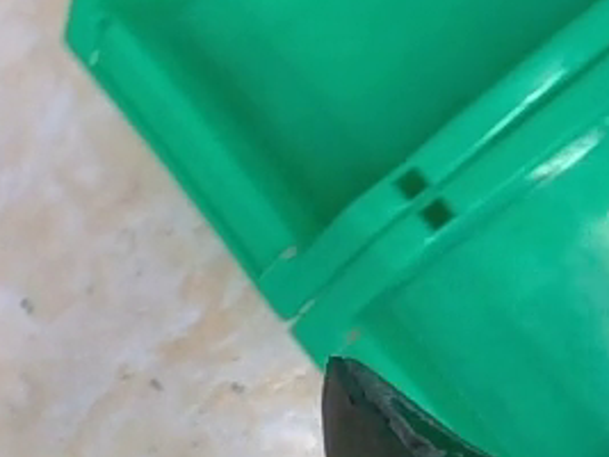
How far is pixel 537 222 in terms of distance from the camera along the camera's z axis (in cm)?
32.2

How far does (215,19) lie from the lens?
1.121ft

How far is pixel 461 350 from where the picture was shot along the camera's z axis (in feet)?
1.06

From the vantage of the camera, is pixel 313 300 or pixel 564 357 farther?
pixel 564 357

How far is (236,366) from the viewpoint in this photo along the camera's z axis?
0.34 metres

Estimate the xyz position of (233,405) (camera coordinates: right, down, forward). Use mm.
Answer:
(-25, 61, 339)

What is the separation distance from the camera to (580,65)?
248 mm

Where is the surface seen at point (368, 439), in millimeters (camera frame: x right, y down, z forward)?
(7, 25, 120)

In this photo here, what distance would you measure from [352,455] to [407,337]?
0.610ft

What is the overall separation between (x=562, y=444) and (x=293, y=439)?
0.09 m

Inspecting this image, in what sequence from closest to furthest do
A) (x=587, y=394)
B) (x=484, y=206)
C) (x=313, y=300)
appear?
(x=484, y=206) → (x=313, y=300) → (x=587, y=394)

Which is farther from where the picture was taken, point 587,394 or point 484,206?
point 587,394

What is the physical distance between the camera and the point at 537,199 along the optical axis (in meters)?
0.32

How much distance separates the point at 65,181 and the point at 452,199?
0.16 meters

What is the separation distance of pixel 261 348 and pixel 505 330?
0.08 m

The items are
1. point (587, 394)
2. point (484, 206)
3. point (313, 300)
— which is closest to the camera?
point (484, 206)

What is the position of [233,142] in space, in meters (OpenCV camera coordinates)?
(-0.023, -0.027, 0.309)

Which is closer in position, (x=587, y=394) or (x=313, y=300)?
(x=313, y=300)

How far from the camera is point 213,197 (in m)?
0.31

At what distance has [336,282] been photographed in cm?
27.4

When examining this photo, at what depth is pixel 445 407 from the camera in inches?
11.71

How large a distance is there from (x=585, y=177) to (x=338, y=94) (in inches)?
3.23

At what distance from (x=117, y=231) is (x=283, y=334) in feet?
0.23
